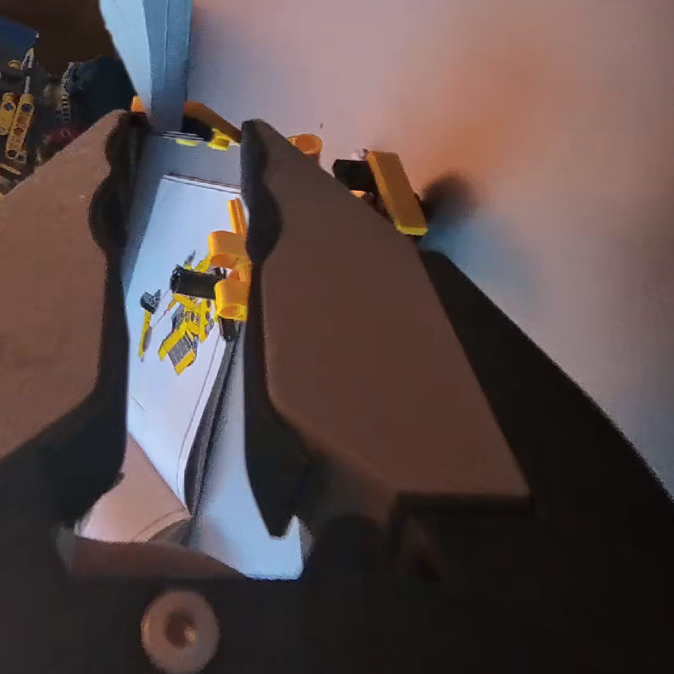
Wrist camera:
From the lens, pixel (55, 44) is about 11.4 inches away.
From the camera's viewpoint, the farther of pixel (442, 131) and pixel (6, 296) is pixel (442, 131).
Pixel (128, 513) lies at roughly 10.0 inches from the camera.
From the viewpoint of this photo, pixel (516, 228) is 6.0 inches away.
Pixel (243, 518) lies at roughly 8.9 inches from the camera.
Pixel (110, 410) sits 2.9 inches from the camera.
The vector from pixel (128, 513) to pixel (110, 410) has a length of 7.8 inches.
